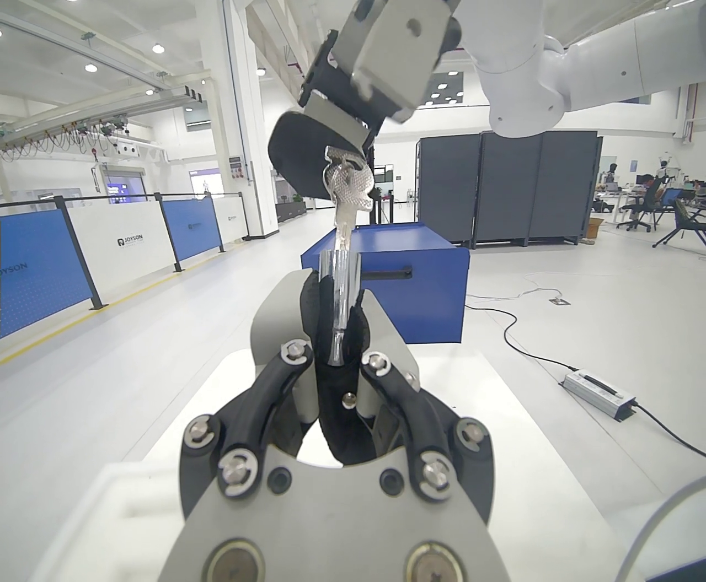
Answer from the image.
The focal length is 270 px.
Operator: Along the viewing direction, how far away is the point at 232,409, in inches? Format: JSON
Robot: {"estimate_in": 3.2}
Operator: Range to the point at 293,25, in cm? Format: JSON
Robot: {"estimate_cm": 475.8}
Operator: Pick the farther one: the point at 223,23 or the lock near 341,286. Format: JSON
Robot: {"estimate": "point at 223,23"}
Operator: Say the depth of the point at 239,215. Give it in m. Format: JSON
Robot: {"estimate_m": 5.988}
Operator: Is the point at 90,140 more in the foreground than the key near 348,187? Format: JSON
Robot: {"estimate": false}
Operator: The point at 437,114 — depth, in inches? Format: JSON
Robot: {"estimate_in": 223.4}
